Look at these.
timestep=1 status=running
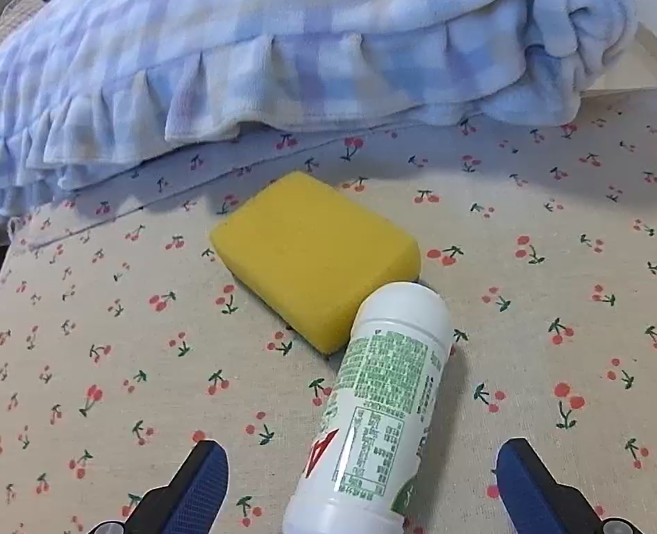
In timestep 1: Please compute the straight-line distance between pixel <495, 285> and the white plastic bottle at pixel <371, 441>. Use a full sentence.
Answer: In the real scene, pixel <495, 285> and the white plastic bottle at pixel <371, 441> are separated by 10.3 centimeters, point to point.
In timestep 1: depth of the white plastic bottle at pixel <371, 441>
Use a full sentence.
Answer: In camera coordinates, the white plastic bottle at pixel <371, 441> has a depth of 11.5 centimeters.
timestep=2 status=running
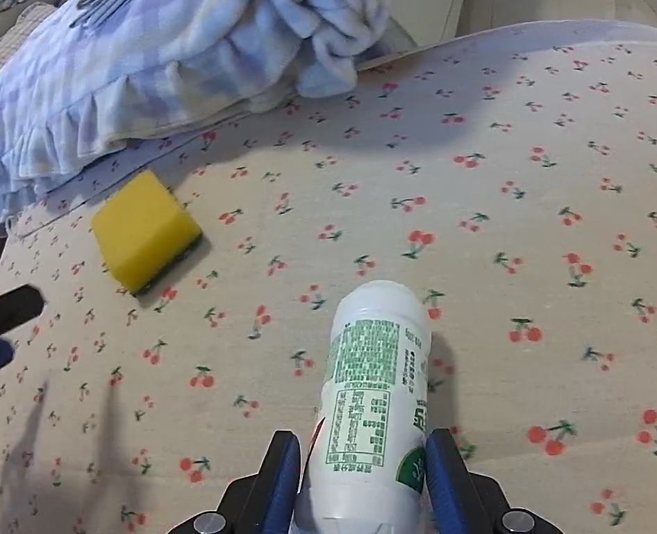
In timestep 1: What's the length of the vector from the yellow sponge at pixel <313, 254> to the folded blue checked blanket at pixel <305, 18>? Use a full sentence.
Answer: The direct distance between the yellow sponge at pixel <313, 254> and the folded blue checked blanket at pixel <305, 18> works out to 13.5 centimeters.
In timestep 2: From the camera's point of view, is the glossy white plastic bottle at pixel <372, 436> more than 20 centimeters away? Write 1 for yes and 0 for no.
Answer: 0
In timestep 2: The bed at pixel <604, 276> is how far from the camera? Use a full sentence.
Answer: Relative to the camera, the bed at pixel <604, 276> sits at a depth of 15.9 centimeters.
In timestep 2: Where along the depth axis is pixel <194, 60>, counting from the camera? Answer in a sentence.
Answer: The distance between the camera and pixel <194, 60> comes out to 27.0 centimeters.
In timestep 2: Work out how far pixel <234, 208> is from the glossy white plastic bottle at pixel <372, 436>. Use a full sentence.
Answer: A straight line from pixel <234, 208> to the glossy white plastic bottle at pixel <372, 436> would be 20.6 centimeters long.
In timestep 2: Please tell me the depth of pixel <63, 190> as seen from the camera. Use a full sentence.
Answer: From where the picture was taken, pixel <63, 190> is about 40.1 centimeters away.
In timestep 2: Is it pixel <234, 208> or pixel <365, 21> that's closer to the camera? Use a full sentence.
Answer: Comparing pixel <234, 208> and pixel <365, 21>, the smaller distance from the camera belongs to pixel <365, 21>.
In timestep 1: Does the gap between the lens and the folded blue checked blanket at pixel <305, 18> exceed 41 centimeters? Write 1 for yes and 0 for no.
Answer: 0
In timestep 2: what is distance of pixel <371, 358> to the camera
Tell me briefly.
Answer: The range from the camera to pixel <371, 358> is 11.7 centimeters.
